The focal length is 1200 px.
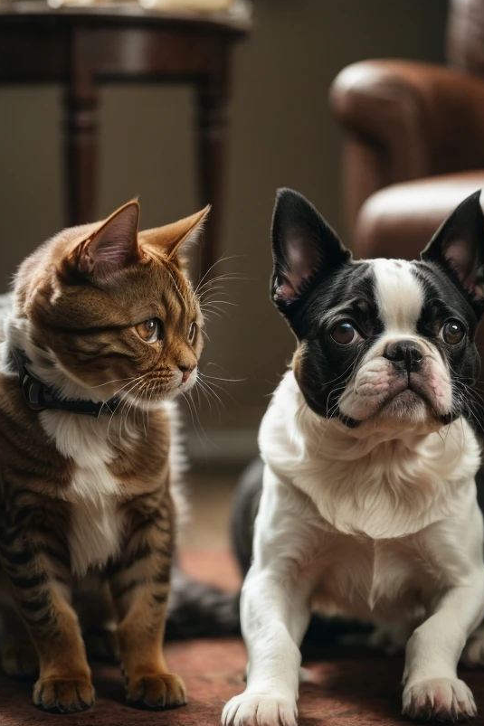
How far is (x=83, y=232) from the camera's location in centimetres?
155

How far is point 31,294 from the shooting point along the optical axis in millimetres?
1506

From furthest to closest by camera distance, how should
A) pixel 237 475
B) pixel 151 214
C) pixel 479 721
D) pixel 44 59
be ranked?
pixel 151 214
pixel 237 475
pixel 44 59
pixel 479 721

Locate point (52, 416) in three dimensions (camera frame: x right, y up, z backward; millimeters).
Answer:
(-239, -67, -1515)

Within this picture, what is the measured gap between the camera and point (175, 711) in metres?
1.49

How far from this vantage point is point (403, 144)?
2.78m

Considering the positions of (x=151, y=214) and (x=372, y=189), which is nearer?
(x=372, y=189)

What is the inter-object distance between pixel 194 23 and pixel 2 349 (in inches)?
49.6

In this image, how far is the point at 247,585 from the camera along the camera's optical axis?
1.60 metres

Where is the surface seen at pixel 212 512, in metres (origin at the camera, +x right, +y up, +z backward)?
(-0.07, -0.33, -2.63)

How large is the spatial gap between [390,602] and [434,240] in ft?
1.58

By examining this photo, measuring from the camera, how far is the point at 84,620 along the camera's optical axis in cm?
174

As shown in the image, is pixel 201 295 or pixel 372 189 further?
pixel 372 189

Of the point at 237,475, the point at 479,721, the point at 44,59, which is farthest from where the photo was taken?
the point at 237,475

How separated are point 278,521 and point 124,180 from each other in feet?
7.81

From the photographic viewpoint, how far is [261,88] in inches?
154

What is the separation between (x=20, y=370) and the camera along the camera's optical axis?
1.54 m

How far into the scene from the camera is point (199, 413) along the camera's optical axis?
3504mm

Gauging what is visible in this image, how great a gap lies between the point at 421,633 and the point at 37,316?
2.02ft

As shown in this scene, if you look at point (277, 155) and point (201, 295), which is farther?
point (277, 155)

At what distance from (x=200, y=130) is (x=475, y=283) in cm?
137

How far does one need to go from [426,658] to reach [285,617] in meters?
0.20

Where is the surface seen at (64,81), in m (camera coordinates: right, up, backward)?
(-0.37, 0.58, -2.48)
